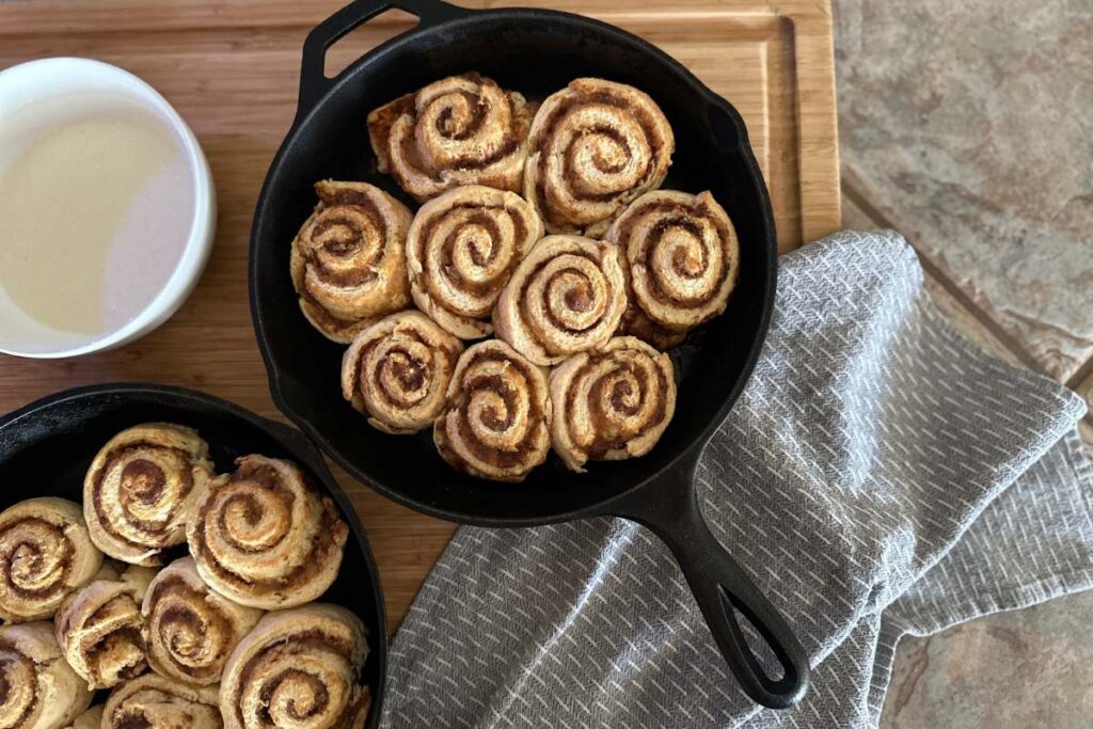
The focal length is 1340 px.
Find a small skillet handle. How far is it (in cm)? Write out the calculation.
Location: (719, 588)
Edge pixels: (651, 484), (795, 701)
Size in the image = sqrt((795 - 651)**2 + (701 - 484)**2) = 260 px
True size ~ 14.1 cm
Depth = focal length * true size / size in the image = 1340 * 14.1 / 260 = 72.7 cm
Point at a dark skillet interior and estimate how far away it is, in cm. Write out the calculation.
Location: (535, 76)
Edge pixels: (299, 421), (705, 89)
Size in the image = sqrt((705 - 299)**2 + (421 - 89)**2) = 524 px
True size ~ 30.6 cm
Depth = focal length * true size / size in the image = 1340 * 30.6 / 524 = 78.3 cm
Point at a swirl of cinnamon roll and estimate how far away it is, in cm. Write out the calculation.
Location: (454, 137)
Edge pixels: (373, 145), (531, 124)
Size in the image = sqrt((531 - 373)**2 + (145 - 124)**2) = 159 px
True size ~ 9.2 cm
Depth = focal length * true size / size in the image = 1340 * 9.2 / 159 = 77.5 cm
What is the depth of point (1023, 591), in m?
0.825
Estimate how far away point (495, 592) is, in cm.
83.3
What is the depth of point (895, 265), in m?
0.840
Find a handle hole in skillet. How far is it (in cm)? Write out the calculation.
Location: (755, 639)
Edge pixels: (721, 588), (780, 680)
Size in the image = sqrt((780 - 721)**2 + (680 - 588)**2) = 109 px
True size ~ 6.4 cm
Depth = focal length * true size / size in the image = 1340 * 6.4 / 109 = 78.7 cm
